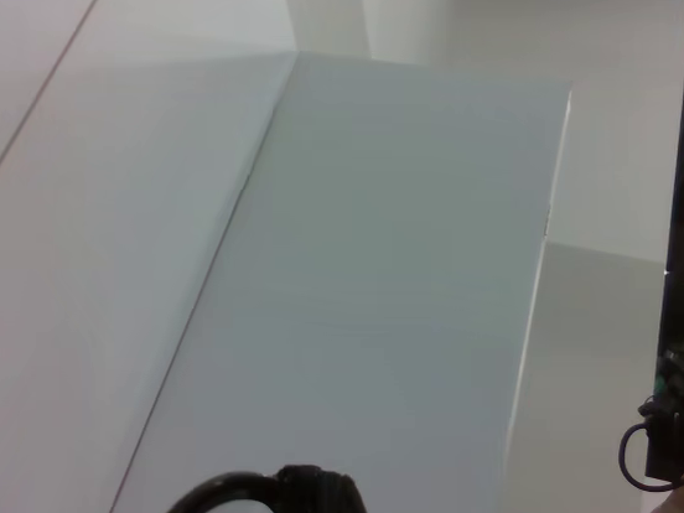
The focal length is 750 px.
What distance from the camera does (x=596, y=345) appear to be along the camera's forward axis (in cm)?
198.6

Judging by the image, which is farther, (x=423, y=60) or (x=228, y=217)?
(x=423, y=60)

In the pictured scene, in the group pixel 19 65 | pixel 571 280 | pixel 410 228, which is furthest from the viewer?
pixel 571 280

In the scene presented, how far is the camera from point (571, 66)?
2.408 m

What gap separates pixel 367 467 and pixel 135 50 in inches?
18.26

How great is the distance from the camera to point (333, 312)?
865mm

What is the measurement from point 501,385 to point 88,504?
0.432m

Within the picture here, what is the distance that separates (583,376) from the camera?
195.4 centimetres

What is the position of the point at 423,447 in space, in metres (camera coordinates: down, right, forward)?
(0.198, 0.084, 0.783)

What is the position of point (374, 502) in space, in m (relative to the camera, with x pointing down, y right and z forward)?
(0.246, 0.033, 0.758)

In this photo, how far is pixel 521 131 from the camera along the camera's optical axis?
0.980 metres

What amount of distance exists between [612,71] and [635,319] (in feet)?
2.760

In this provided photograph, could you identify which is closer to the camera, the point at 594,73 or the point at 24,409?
the point at 24,409

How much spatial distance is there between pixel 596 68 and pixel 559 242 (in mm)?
638

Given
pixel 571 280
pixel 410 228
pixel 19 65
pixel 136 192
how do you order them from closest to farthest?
pixel 19 65 < pixel 136 192 < pixel 410 228 < pixel 571 280

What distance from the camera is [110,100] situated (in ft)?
2.156

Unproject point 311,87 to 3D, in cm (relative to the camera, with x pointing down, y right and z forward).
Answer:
(-23.3, -4.2, 103.6)

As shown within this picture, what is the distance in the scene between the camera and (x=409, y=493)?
0.761 meters

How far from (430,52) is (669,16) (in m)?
0.839

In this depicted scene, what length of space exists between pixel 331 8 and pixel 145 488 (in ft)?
2.948

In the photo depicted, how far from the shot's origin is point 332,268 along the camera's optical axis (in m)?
0.893

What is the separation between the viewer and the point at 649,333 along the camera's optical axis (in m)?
1.976

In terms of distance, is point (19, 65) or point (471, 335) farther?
point (471, 335)
